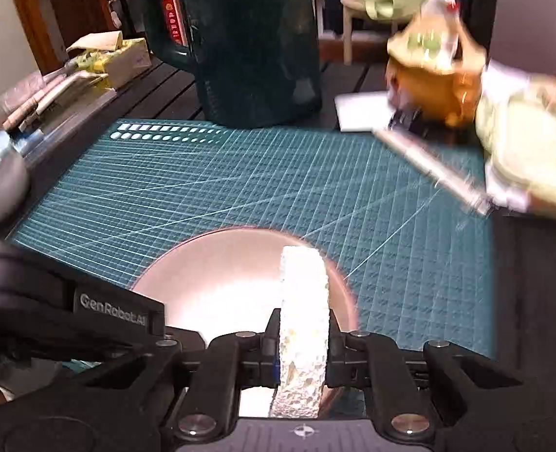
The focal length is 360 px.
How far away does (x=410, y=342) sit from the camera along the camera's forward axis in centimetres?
20.9

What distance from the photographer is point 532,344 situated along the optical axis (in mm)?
189

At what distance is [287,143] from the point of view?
0.369 m

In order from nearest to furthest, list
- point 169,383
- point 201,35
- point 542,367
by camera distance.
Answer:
point 169,383 → point 542,367 → point 201,35

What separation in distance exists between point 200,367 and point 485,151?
35.7cm

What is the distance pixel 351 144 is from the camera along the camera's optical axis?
1.167 feet

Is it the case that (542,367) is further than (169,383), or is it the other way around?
(542,367)

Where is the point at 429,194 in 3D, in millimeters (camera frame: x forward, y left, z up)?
(293, -131, 28)

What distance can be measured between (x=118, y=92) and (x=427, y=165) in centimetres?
50.6

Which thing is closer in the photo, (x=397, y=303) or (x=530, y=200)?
(x=397, y=303)

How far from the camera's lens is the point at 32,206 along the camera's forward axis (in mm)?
367

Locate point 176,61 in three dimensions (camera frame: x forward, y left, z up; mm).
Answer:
(405, 129, 205)

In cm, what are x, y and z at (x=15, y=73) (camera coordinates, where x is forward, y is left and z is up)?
(148.8, 149.3, 85.1)

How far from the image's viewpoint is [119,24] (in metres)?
1.914

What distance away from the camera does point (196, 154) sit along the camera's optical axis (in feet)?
1.237

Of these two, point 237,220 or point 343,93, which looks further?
point 343,93

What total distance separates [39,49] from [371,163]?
217.0cm

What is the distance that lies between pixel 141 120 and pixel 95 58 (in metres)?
0.211

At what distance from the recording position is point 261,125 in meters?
0.393

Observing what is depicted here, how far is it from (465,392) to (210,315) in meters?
0.167

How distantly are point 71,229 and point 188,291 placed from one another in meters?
0.204

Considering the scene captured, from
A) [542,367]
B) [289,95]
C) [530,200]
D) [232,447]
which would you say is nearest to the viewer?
[232,447]

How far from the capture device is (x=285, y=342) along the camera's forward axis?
3.46 inches
